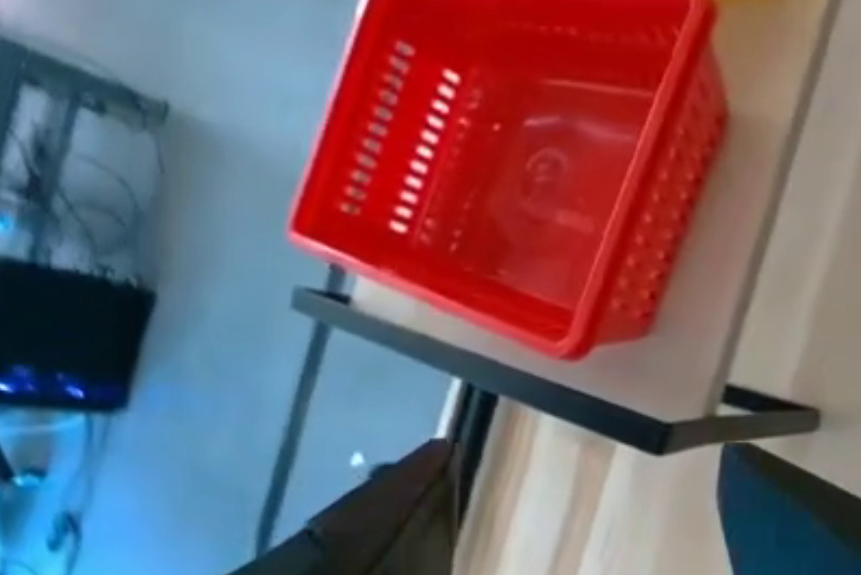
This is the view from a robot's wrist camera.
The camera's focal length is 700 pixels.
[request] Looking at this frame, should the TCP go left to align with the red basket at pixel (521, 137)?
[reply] yes
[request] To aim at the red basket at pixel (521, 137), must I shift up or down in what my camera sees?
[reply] The gripper should go up.
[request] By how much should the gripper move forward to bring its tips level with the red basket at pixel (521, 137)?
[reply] Something like 22 cm.
